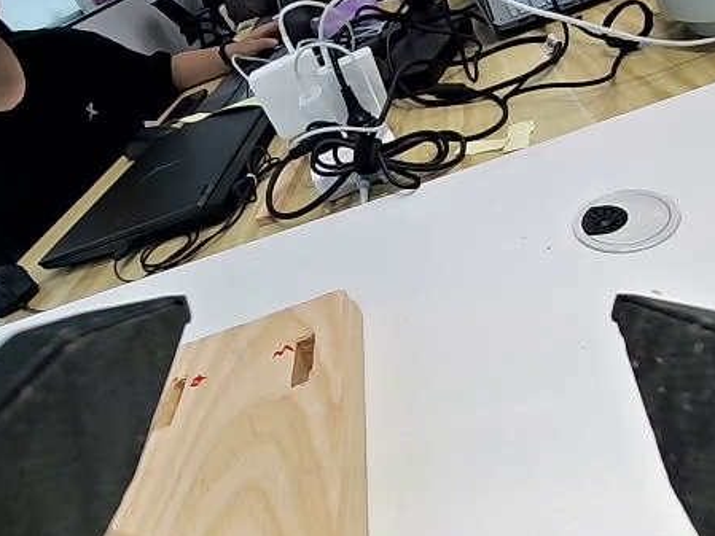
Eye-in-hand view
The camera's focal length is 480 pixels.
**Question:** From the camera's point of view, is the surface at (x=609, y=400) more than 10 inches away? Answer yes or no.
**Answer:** no

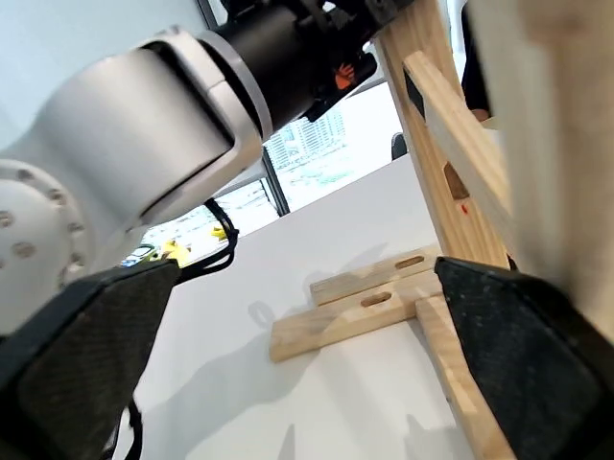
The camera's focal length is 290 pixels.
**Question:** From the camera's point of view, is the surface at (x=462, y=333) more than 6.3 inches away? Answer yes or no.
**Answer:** no

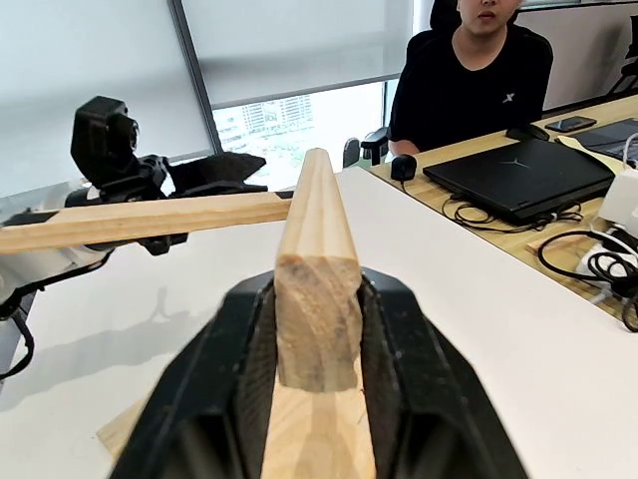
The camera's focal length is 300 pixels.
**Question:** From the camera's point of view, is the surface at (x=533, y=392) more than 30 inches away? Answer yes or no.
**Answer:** no

